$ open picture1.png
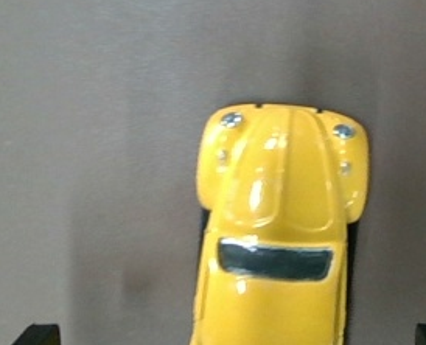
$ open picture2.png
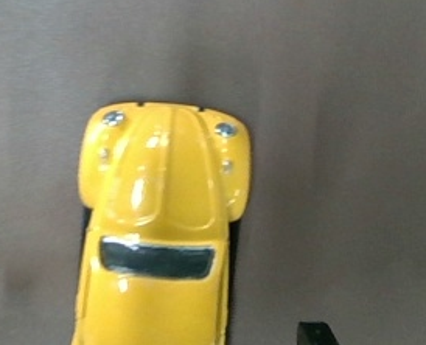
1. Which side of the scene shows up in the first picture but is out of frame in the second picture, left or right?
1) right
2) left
2)
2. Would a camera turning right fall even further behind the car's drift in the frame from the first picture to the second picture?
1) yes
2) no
1)
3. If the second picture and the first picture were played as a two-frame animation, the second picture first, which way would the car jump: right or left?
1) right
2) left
1)
